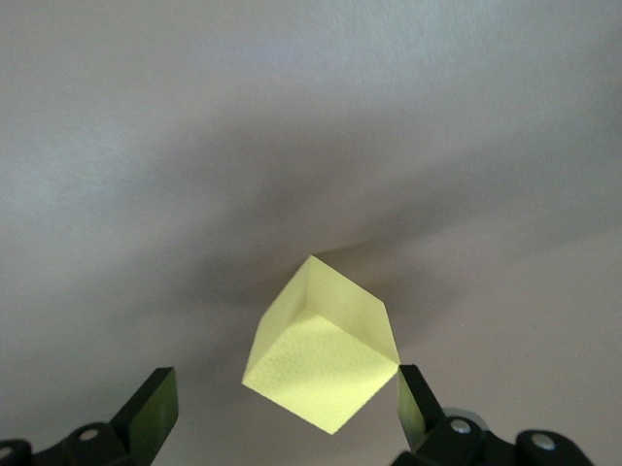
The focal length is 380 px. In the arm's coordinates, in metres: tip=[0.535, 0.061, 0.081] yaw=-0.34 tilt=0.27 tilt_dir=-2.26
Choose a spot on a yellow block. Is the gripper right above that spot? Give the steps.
Yellow block: at (321, 360)
Where the gripper would land: (295, 336)
Gap right in the image ≈ 0.013 m
Gap up in the image ≈ -0.013 m
Image right, in the arm's axes = (cos(yaw), sin(yaw)) = (cos(-0.34), sin(-0.34)) = (0.943, -0.333)
Image up, in the arm's axes = (-sin(yaw), cos(yaw)) = (0.333, 0.943)
Move = gap right × image right + gap up × image up = 0.013 × (0.943, -0.333) + (-0.013) × (0.333, 0.943) = (0.008, -0.017) m
New position = tip + move = (0.535, 0.061) + (0.008, -0.017) = (0.543, 0.044) m
Length of the move = √(0.008² + (-0.017)²) = 0.019 m
Lined up (within 0.02 m)? 0.019 < 0.02, so yes
